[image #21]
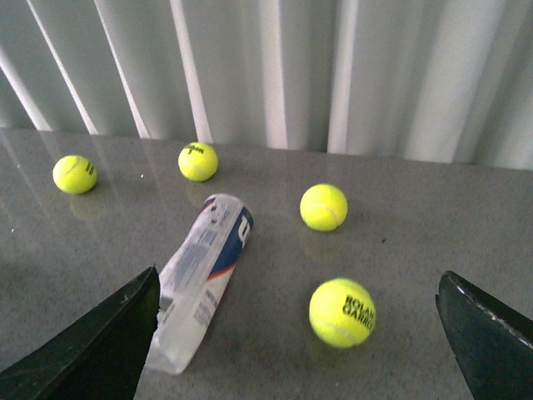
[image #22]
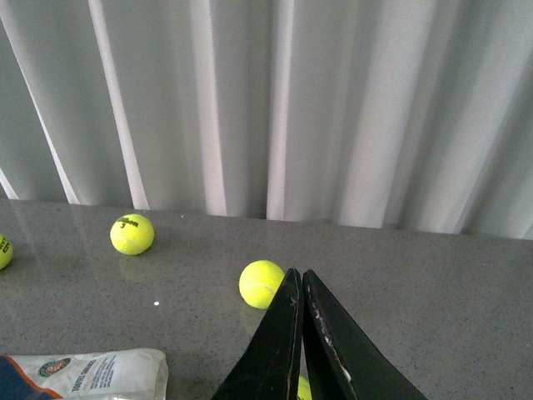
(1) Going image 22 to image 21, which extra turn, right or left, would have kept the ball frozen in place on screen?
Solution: Right
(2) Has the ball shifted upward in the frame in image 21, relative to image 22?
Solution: No
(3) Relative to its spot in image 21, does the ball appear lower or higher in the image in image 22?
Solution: Higher
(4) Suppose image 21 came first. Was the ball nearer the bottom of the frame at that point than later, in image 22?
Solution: Yes
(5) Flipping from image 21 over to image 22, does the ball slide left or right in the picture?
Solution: Left
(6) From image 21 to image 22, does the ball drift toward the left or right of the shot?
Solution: Left
